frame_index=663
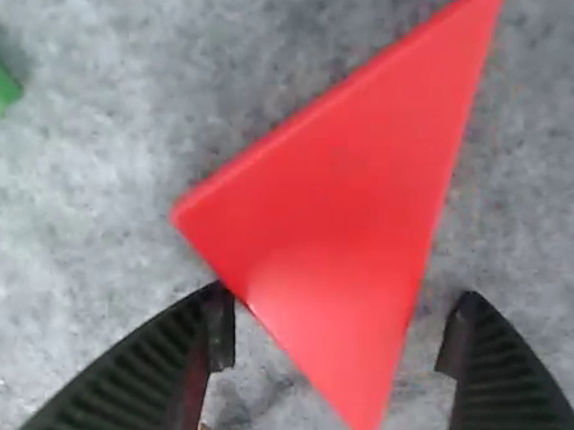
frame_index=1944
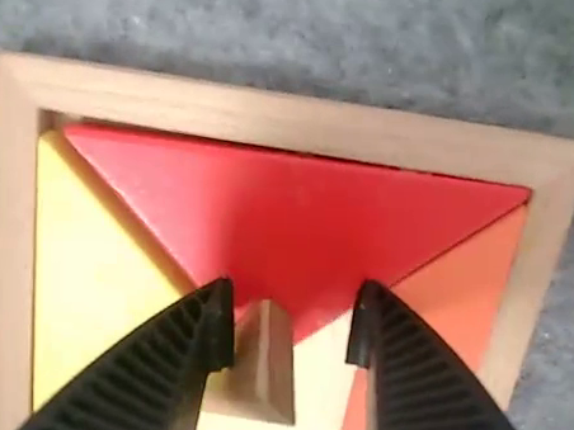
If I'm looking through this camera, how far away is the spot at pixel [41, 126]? 4.7 inches
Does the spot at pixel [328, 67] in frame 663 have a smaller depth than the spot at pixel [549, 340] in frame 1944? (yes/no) yes
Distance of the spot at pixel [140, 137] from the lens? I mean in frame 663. 4.4 inches
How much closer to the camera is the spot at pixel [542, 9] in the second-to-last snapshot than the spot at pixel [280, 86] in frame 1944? 0.8 inches
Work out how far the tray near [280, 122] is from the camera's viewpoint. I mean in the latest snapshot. 4.6 inches
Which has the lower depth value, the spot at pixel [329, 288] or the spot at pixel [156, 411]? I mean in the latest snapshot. the spot at pixel [156, 411]
